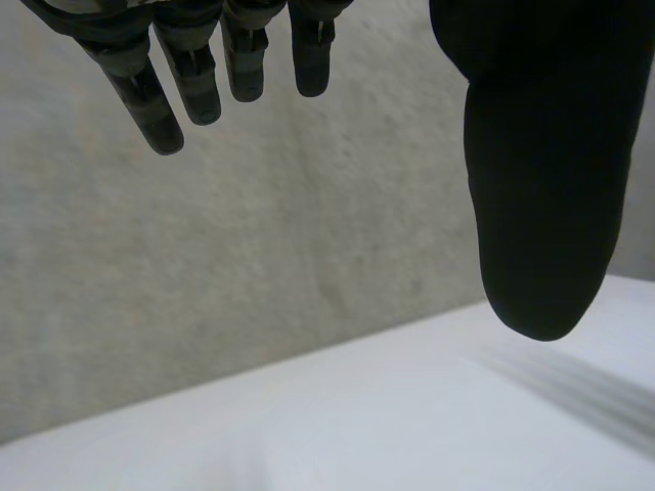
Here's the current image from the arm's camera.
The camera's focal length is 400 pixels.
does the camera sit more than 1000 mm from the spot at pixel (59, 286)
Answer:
No.
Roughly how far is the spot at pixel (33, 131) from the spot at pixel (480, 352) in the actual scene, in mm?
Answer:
Approx. 758 mm.
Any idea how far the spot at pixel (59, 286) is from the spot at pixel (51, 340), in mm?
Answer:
Approx. 85 mm.
